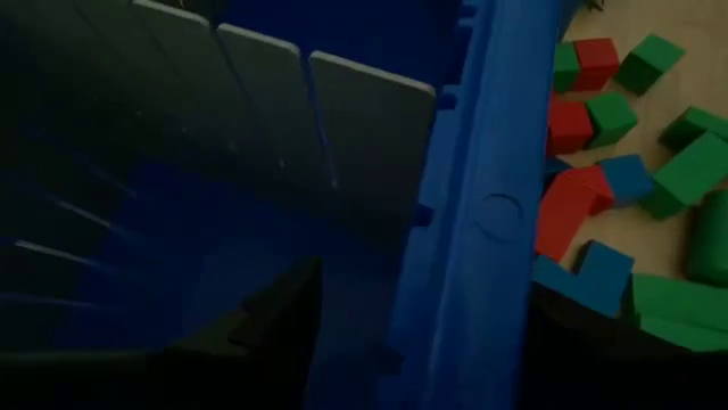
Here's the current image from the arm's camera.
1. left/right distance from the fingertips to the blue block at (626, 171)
Right: 17.3 cm.
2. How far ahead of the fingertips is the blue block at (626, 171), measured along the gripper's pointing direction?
Around 15.6 cm.
